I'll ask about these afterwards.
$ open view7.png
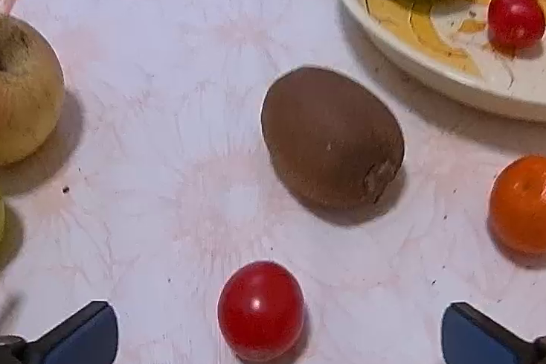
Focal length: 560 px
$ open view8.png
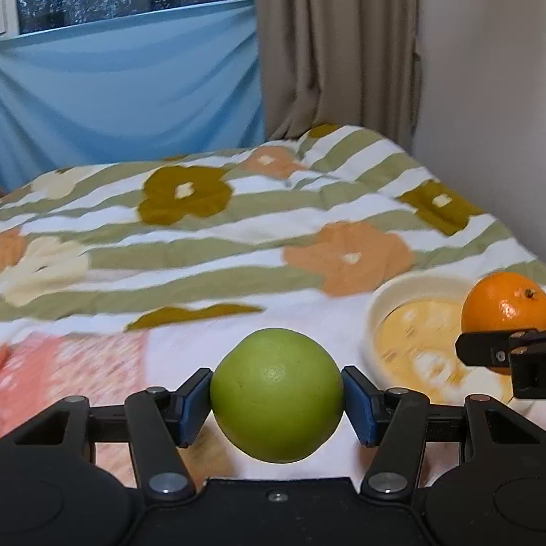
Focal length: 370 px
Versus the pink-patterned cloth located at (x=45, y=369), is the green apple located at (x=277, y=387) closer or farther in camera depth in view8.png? closer
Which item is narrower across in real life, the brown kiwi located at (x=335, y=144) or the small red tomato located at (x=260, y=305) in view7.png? small red tomato
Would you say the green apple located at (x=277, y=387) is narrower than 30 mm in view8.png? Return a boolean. False
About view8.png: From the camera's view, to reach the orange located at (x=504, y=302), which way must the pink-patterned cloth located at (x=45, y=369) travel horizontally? right
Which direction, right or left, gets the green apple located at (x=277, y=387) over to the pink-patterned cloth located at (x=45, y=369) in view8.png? left
